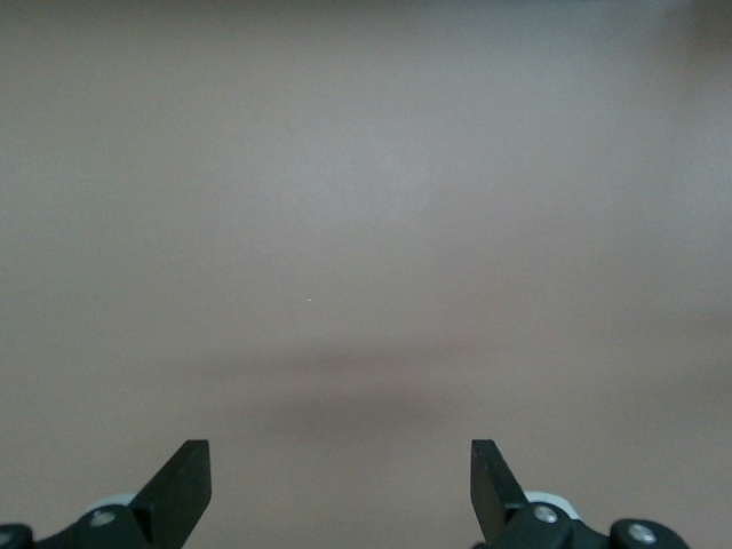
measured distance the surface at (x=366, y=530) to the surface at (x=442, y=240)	0.438m.
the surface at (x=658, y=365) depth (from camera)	0.653m.
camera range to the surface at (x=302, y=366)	0.627m.
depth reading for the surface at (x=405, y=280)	0.625m.
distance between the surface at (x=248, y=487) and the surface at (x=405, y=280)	0.375m.
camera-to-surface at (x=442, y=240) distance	0.622m.
